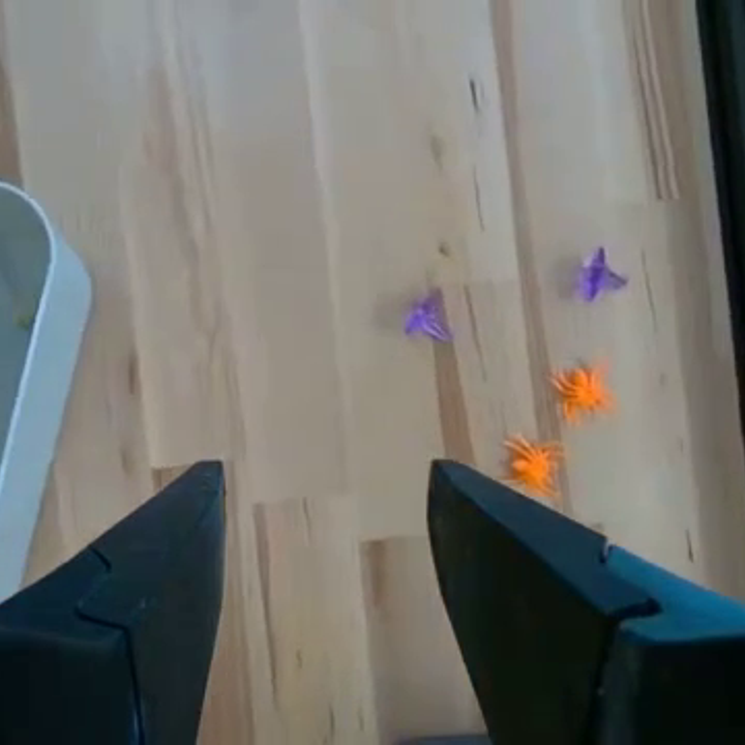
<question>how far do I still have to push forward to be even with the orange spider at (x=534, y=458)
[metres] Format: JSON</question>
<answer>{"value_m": 0.181}</answer>
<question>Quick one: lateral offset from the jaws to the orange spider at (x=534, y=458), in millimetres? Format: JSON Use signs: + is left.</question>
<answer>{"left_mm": -109}</answer>
